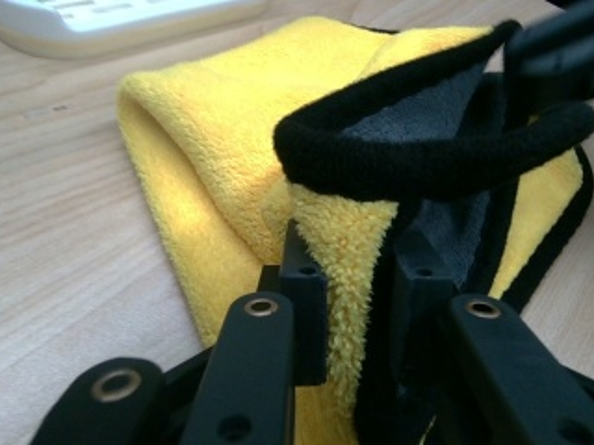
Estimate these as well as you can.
The z-distance from the camera to the point at (x=490, y=267) is fifteen centimetres.
The z-distance from the camera to the point at (x=13, y=178) is sixteen centimetres.
The z-distance from the camera to the point at (x=310, y=219) is nine centimetres.
The z-distance from the camera to the point at (x=459, y=334) is seven centimetres.
The z-distance from the camera to the point at (x=249, y=330) is seven centimetres.
